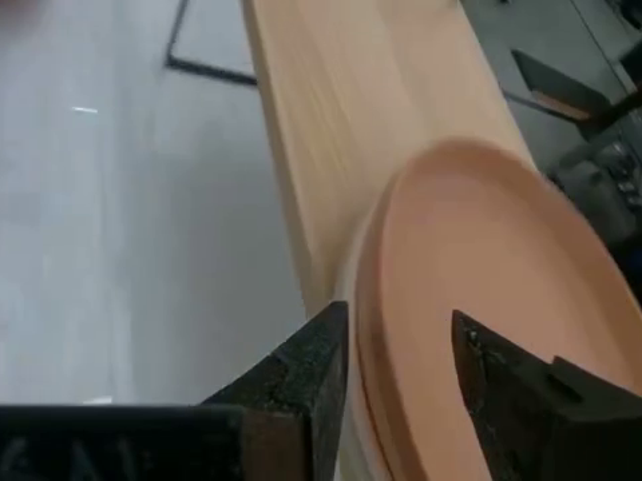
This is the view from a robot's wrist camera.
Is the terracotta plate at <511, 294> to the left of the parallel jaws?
no
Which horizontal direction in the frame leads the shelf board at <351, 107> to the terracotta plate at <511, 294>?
right
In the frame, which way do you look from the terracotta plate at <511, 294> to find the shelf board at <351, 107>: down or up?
up
